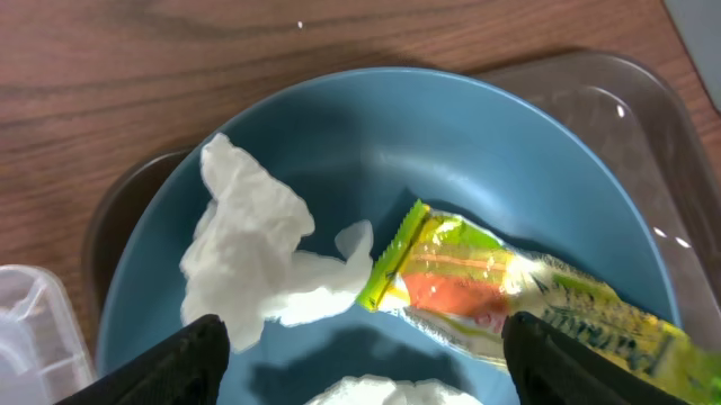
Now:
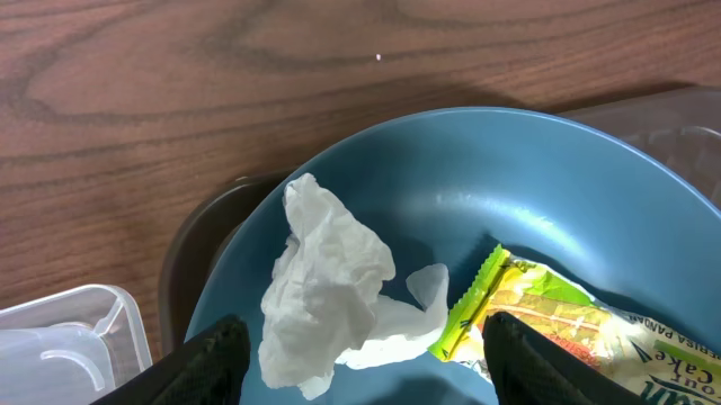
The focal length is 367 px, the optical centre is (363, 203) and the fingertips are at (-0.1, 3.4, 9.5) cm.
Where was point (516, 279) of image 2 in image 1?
[435, 230]
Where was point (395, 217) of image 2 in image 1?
[323, 179]
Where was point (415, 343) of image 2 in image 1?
[341, 296]
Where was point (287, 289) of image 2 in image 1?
[206, 246]
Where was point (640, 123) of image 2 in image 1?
[543, 84]
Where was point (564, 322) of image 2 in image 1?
[478, 266]
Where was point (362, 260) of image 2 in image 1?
[274, 212]
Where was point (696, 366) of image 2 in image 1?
[582, 291]
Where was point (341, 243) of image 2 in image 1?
[251, 197]
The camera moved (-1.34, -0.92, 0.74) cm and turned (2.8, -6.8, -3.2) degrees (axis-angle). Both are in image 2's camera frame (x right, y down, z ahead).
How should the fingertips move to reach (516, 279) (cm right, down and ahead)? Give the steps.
In image 1: (435, 230)
Lens distortion: small
With the camera's turn undone = (435, 230) rotated by (-2.8, 6.8, 3.2) degrees = (480, 255)
Parallax in x = 480 − 516 = -36 px
Pixels from centre = 480 − 363 = 117 px
Depth = (focal length × move right − pixels from centre × move ahead) / parallax = (367 × (-1.34) − 117 × 0.74) / (-36) = (-491.78 − 86.58) / (-36) = -578.36 / (-36) = 16.1 cm
Right of the camera = (x − centre x) × depth / focal length = (516 − 363) × 16.1 / 367 = 6.7 cm
Down from the camera = (y − centre y) × depth / focal length = (279 − 203) × 16.1 / 367 = 3.3 cm
Offset = (right, down, depth) − fingertips = (6.7, 3.3, 16.1) − (-0.1, 3.4, 9.5) = (6.8, -0.1, 6.6) cm
Between the fingers? no
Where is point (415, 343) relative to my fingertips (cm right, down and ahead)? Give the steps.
In image 1: (341, 296)
Lens distortion: small
With the camera's turn undone = (341, 296) rotated by (-2.8, 6.8, 3.2) degrees = (379, 315)
Parallax in x = 379 − 415 = -36 px
Pixels from centre = 379 − 363 = 16 px
Depth = (focal length × move right − pixels from centre × move ahead) / parallax = (367 × (-1.34) − 16 × 0.74) / (-36) = (-491.78 − 11.84) / (-36) = -503.62 / (-36) = 14.0 cm
Right of the camera = (x − centre x) × depth / focal length = (415 − 363) × 14.0 / 367 = 2.0 cm
Down from the camera = (y − centre y) × depth / focal length = (343 − 203) × 14.0 / 367 = 5.3 cm
Offset = (right, down, depth) − fingertips = (2.0, 5.3, 14.0) − (-0.1, 3.4, 9.5) = (2.1, 1.9, 4.5) cm
Between the fingers? no
